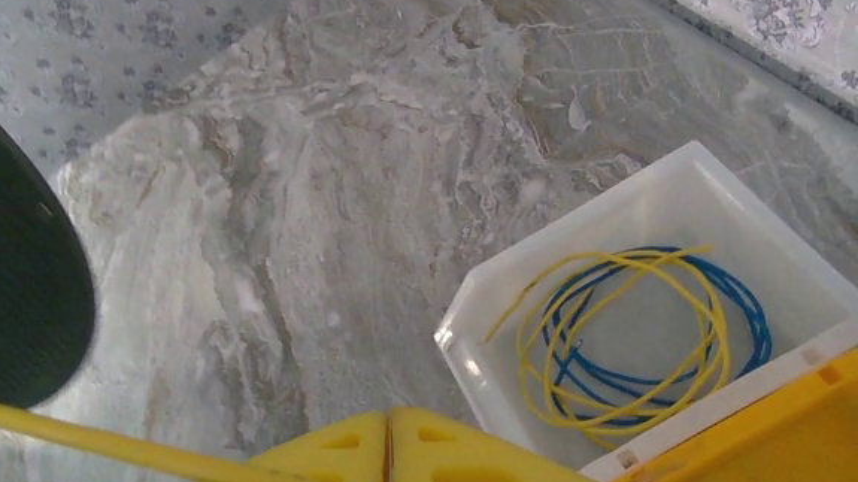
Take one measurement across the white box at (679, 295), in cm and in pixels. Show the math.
True size ≈ 18.5 cm
Endpoints: (474, 410), (793, 232)
Size in the image = √((793 - 474)² + (410 - 232)²) = 365 px
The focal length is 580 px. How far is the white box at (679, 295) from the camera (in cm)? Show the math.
Depth = focal length × true size / size in the image = 580 × 18.5 / 365 = 29.4 cm
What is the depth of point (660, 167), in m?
0.309
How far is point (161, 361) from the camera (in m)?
0.468
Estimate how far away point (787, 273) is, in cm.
28.0
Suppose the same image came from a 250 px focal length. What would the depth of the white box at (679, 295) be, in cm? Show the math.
Depth = focal length × true size / size in the image = 250 × 18.5 / 365 = 12.7 cm
